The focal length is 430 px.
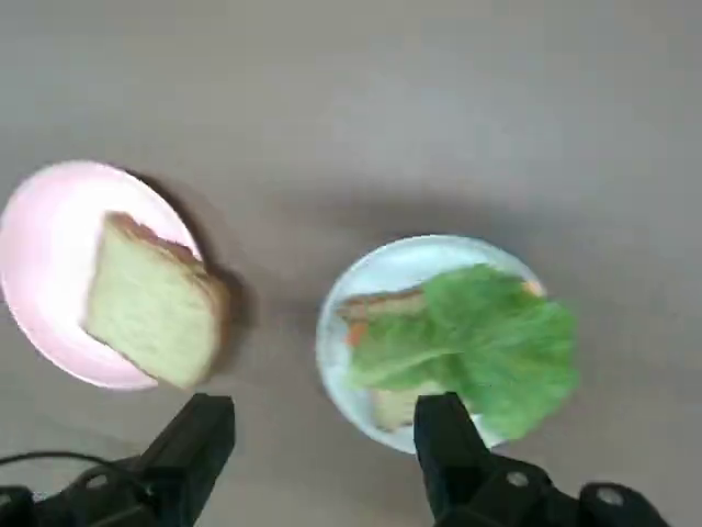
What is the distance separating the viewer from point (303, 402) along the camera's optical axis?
1.264ft

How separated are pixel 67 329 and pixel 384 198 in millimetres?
322

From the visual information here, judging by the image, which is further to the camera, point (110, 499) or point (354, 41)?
point (354, 41)

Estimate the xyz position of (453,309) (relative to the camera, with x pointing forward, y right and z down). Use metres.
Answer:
(0.303, 0.071, 0.029)

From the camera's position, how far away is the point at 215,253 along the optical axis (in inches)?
14.45

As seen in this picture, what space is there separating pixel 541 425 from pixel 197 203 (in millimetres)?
343

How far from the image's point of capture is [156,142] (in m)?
0.354

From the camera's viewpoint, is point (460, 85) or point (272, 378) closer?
point (460, 85)

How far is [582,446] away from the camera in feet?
1.146

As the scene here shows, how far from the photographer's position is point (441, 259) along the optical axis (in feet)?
1.083

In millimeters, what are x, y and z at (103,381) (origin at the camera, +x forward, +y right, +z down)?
(384, -229, 104)

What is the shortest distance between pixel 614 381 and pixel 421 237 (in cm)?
19.3

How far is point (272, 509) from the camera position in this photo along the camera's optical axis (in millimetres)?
419

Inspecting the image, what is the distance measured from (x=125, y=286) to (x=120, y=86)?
16.5 centimetres

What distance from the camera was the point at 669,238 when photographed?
0.303 meters

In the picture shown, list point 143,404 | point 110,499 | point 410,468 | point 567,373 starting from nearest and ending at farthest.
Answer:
1. point 110,499
2. point 567,373
3. point 410,468
4. point 143,404

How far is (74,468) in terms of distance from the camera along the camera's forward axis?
0.453 meters

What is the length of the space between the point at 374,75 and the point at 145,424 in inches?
15.36

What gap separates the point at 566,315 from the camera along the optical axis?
29.2 cm

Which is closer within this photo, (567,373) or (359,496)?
(567,373)

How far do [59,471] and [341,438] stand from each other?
323 millimetres

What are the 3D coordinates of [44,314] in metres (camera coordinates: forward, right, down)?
(0.394, -0.291, 0.044)

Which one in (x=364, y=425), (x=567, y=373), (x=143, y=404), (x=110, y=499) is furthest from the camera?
(x=143, y=404)
